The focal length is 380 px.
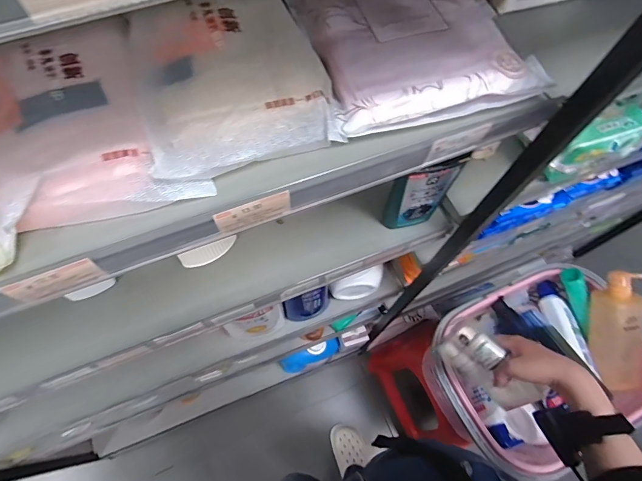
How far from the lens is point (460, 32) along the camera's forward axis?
0.33 metres

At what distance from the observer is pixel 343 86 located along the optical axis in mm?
302

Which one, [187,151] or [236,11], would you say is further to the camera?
[236,11]

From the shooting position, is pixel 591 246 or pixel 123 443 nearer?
pixel 123 443

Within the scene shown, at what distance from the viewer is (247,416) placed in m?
1.73

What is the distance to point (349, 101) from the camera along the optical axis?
29.5 centimetres

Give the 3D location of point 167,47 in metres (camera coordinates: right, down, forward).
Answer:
(-0.112, -0.141, 0.271)

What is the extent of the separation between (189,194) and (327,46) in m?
0.17

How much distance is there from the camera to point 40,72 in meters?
0.25

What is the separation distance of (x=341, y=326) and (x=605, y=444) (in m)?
0.56

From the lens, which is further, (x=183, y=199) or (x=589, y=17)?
(x=589, y=17)

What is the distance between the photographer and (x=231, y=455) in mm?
1712

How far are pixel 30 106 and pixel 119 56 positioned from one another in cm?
6.9

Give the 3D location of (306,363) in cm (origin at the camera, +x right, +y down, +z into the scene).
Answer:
(-4.6, 37.3, 114.0)

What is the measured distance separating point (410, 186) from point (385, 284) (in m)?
0.36

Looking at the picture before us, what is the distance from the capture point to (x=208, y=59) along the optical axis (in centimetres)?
27.1

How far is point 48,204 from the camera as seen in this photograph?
23.8 cm

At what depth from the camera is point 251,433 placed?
1748 mm

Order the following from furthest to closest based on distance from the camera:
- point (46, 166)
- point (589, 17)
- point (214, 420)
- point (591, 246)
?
point (214, 420) > point (591, 246) > point (589, 17) > point (46, 166)

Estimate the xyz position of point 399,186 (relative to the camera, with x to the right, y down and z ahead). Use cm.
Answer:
(8.9, -6.2, 43.5)

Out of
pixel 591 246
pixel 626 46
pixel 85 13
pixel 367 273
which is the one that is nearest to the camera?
pixel 85 13

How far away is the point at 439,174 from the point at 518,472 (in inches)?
21.43

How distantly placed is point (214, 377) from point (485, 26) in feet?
2.71
